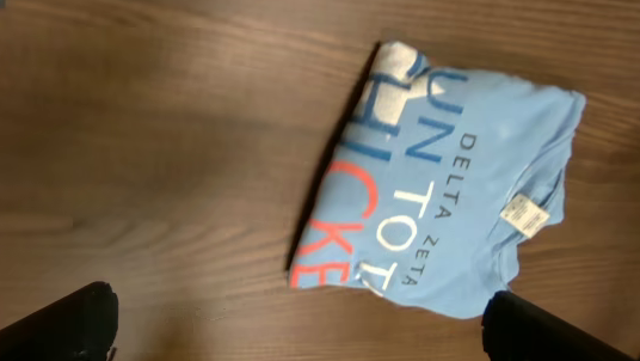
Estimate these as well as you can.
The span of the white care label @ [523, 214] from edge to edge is 25 mm.
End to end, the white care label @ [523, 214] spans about 36 mm.
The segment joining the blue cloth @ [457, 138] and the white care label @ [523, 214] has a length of 100 mm.
